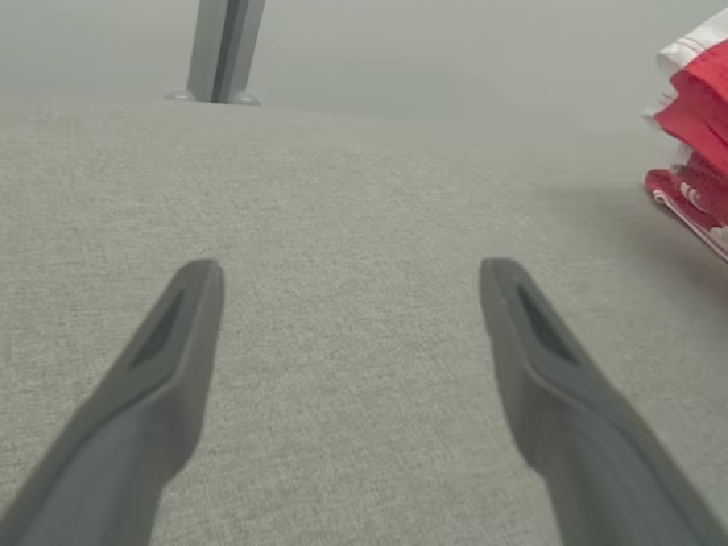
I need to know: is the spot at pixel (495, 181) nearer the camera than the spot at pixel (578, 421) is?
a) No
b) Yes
a

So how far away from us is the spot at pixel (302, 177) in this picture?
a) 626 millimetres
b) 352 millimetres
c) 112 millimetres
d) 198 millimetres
b

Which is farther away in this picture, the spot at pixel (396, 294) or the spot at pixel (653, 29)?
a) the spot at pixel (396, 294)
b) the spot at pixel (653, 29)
b

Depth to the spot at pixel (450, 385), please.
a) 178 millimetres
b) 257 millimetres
b

